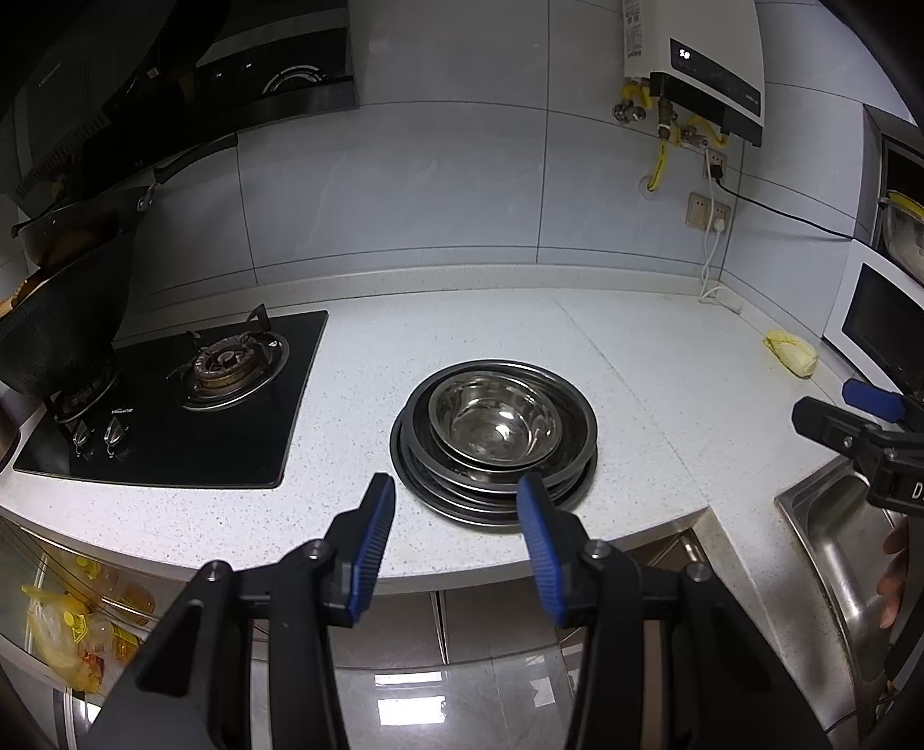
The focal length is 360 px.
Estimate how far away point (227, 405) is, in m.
0.388
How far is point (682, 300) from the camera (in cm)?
71.9
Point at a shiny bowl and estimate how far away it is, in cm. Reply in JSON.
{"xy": [492, 417], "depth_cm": 36.7}
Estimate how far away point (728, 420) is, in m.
0.383
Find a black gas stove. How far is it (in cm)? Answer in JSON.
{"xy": [203, 407], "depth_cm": 37.8}
